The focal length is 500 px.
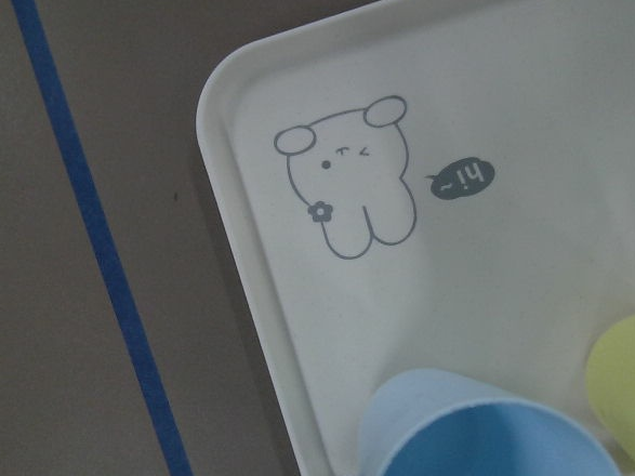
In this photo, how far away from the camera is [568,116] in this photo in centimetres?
21.7

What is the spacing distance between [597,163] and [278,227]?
0.468 feet

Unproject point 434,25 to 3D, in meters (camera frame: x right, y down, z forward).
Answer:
(0.051, -0.093, 0.218)

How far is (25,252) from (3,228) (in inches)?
0.58

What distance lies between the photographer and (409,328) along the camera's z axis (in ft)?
0.73

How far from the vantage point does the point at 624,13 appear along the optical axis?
0.21 m

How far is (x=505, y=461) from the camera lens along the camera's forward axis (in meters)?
0.22

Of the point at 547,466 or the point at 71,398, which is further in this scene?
the point at 71,398

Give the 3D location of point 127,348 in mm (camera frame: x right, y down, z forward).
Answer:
(-86, 50, 231)

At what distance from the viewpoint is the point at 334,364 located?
224 mm

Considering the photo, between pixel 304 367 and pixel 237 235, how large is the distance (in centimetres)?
6.6

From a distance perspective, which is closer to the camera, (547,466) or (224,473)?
(547,466)

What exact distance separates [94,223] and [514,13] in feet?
0.68

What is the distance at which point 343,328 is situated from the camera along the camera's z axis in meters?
0.22

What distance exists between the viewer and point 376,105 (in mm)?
220

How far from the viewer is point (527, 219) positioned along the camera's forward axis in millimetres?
219

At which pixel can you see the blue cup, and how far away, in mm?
(479,444), 225 mm
